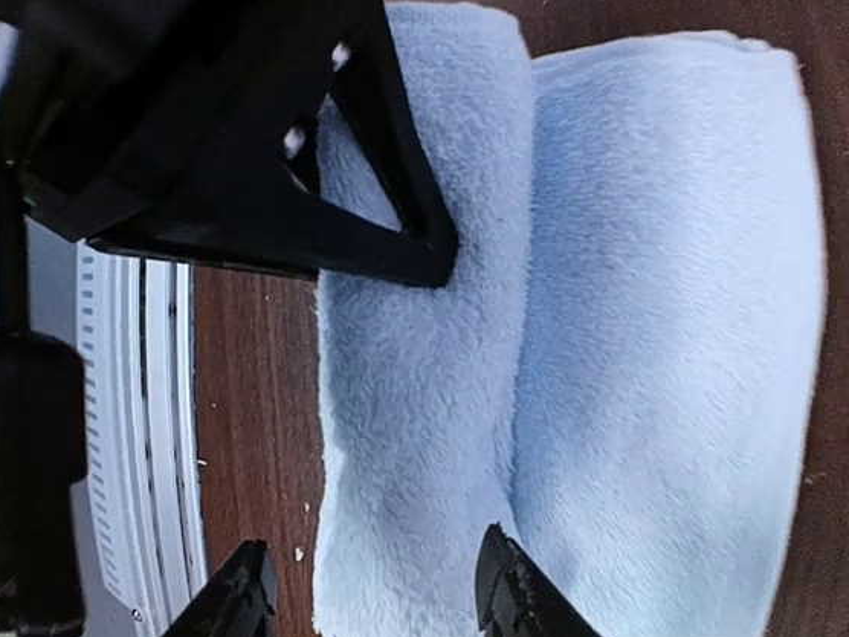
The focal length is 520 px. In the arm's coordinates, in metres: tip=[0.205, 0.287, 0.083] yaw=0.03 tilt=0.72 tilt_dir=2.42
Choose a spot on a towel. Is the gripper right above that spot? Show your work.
Towel: at (599, 394)
Going straight down, the gripper lands at: (429, 527)
Gap right in the picture ≈ 0.032 m
Gap up in the picture ≈ 0.027 m
Picture right, in the arm's axes = (cos(yaw), sin(yaw)) = (cos(0.03), sin(0.03)) = (1.000, 0.030)
Picture up, in the arm's axes = (-sin(yaw), cos(yaw)) = (-0.030, 1.000)
Move = gap right × picture right + gap up × picture up = 0.032 × (1.000, 0.030) + 0.027 × (-0.030, 1.000) = (0.031, 0.028) m
Target = tip + move = (0.205, 0.287) + (0.031, 0.028) = (0.236, 0.315) m
Length of the move = √(0.031² + 0.028²) = 0.042 m
Lined up (within 0.02 m)? 0.042 ≥ 0.02, so no
